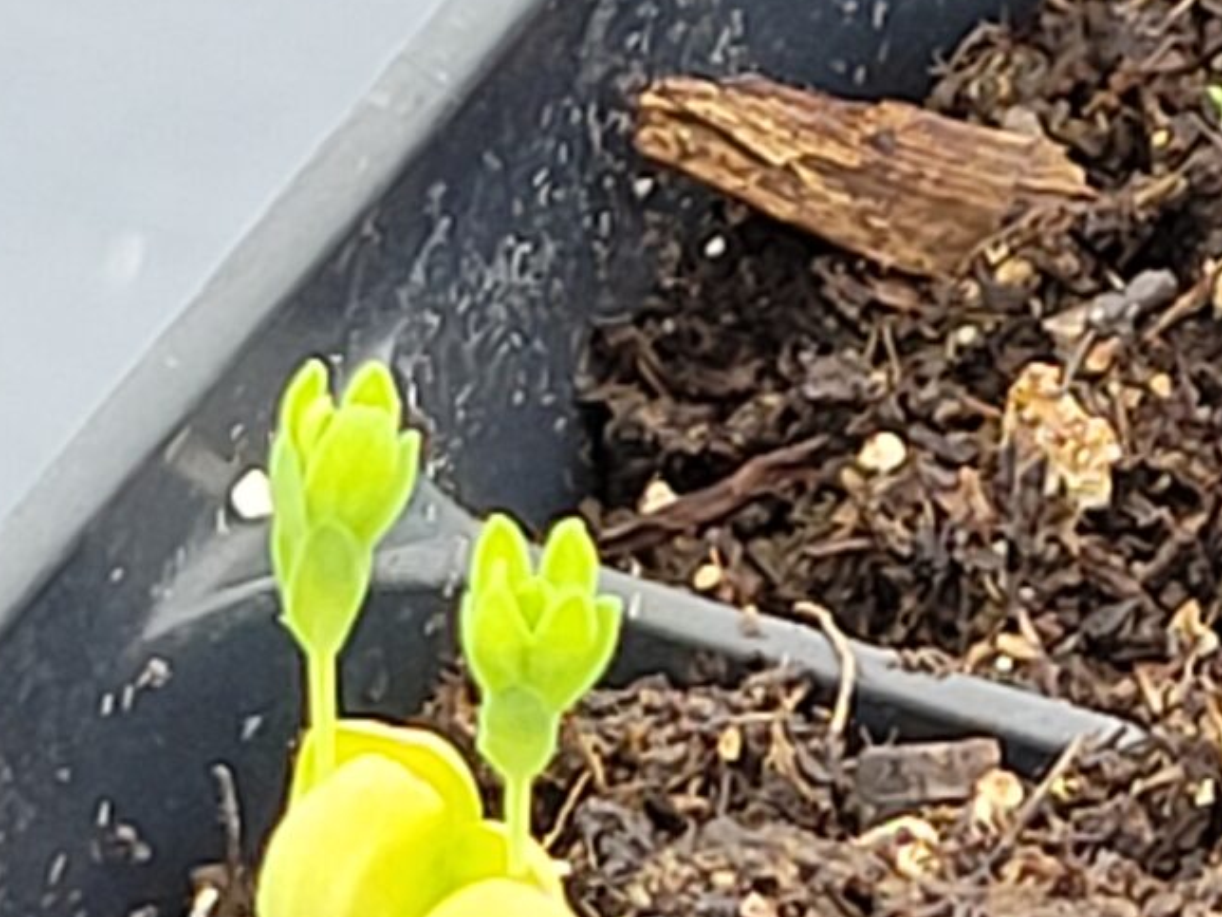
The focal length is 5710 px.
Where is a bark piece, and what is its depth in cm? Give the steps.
Position in the image: (856, 168)
Edges: (638, 120), (1090, 194)
Span in pixels = √((1090 − 638)² + (194 − 120)²) = 458 px
Physical span ≈ 2.2 cm
Depth = focal length × physical span / span in pixels = 5710 × 2.2 / 458 = 27.4 cm
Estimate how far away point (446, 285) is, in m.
0.259
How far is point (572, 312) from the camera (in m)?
0.271
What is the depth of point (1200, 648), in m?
0.255
